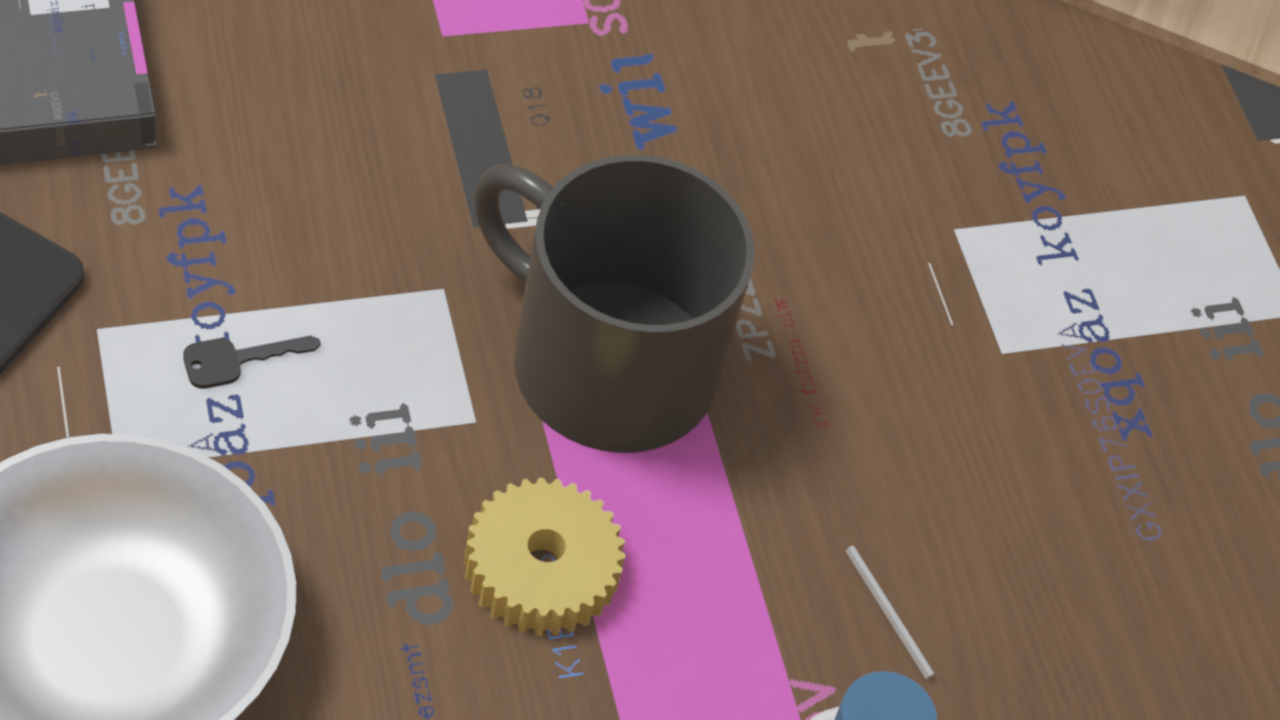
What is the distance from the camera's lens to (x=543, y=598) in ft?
2.93

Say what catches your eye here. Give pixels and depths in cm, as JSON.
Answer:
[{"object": "gear", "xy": [536, 581], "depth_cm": 89.6}, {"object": "key", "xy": [229, 359], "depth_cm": 94.7}]

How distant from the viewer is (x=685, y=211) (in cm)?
94.6

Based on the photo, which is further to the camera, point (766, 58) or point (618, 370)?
point (766, 58)

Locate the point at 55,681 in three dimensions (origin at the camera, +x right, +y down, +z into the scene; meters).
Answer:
(-0.207, 0.114, 0.859)

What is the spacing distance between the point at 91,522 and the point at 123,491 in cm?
1.6

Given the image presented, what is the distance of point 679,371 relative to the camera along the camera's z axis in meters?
0.91

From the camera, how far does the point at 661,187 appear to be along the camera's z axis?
0.94 m

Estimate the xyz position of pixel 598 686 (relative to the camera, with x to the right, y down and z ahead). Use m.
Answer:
(-0.015, 0.120, 0.893)

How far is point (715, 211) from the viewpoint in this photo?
0.93 metres

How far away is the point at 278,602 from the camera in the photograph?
0.87m

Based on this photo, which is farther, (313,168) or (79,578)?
(313,168)

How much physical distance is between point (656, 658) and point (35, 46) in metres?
0.36

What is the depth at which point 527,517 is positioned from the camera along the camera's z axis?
35.86 inches

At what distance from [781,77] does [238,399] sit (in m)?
0.29

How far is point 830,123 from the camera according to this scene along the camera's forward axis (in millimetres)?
1064

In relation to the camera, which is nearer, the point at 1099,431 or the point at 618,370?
the point at 618,370

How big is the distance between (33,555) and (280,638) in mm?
105
